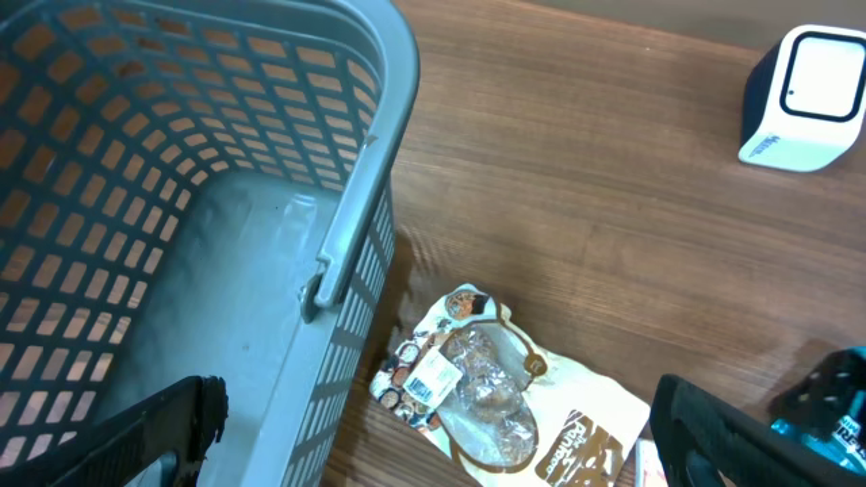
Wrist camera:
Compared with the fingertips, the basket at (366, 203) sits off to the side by 30 millimeters left.
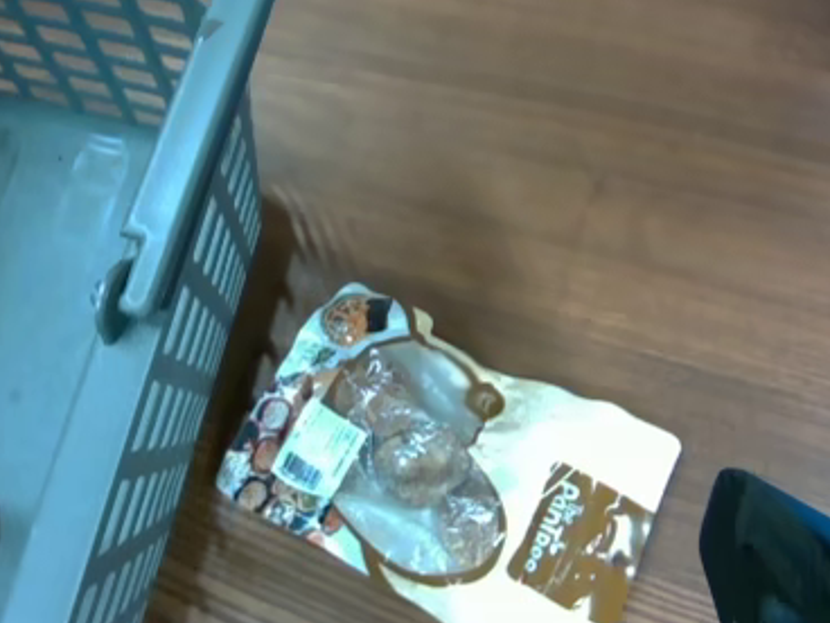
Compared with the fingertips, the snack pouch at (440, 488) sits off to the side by 57 millimeters right.
